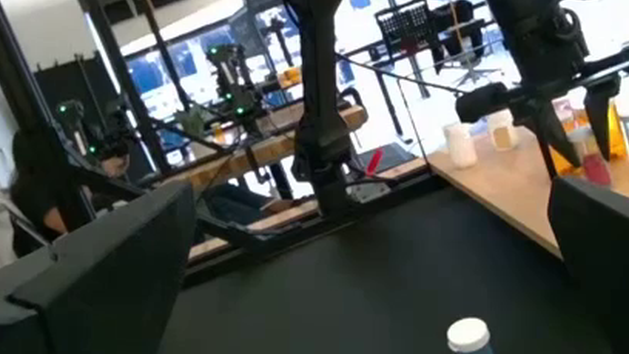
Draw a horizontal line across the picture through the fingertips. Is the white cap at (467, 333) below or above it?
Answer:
The white cap at (467, 333) appears below the fingertips in the picture.
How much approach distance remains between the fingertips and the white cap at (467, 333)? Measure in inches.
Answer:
Still 6.4 inches.
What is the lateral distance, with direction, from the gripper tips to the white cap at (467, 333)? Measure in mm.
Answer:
It's 75 millimetres right.
